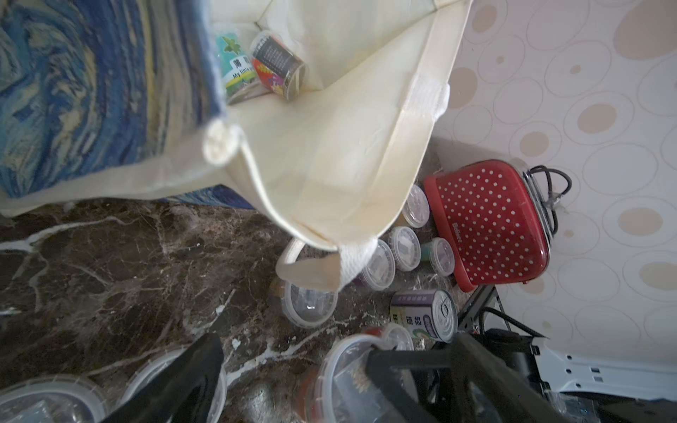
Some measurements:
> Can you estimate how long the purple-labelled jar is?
11.1 cm.
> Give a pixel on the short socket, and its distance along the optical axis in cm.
Short socket not visible.
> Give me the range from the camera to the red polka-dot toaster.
49.4 cm.
